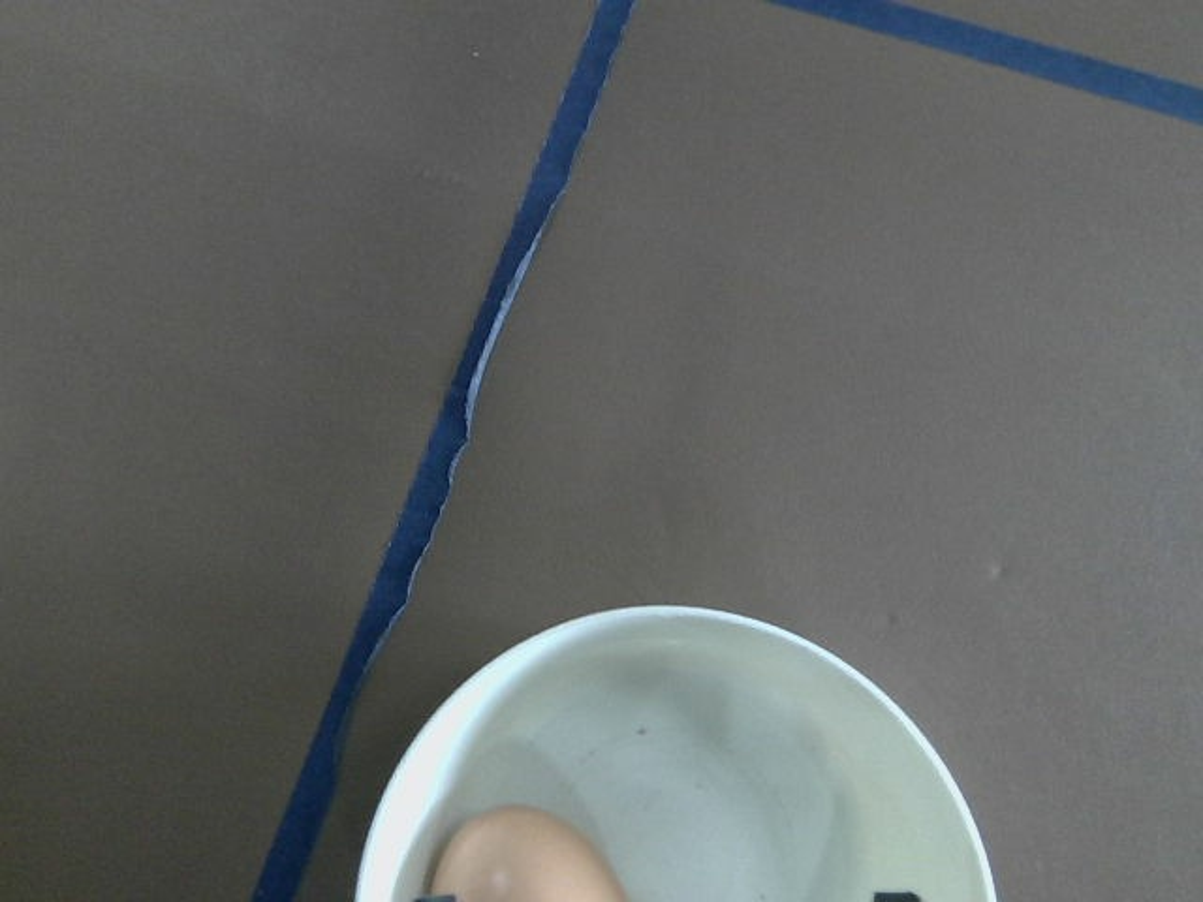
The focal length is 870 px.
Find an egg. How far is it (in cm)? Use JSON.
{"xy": [515, 854], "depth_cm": 19.4}
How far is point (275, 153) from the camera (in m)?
0.245
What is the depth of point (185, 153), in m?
0.247
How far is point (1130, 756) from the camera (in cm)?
20.9
